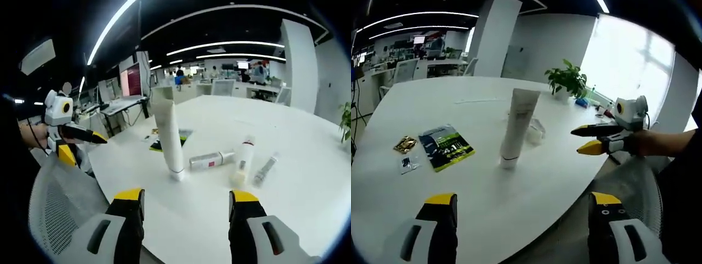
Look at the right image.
the green packet at pixel (445,147)-the tall white tube at pixel (517,128) closer to camera = tall white tube
Euclidean distance the spot at pixel (606,157) to the potted plant at pixel (568,81) (cm) = 70.6
depth reading for the spot at pixel (445,142) (cm) = 30.0
nearer to lens (the potted plant at pixel (568,81) / the spot at pixel (458,73)) = potted plant at pixel (568,81)
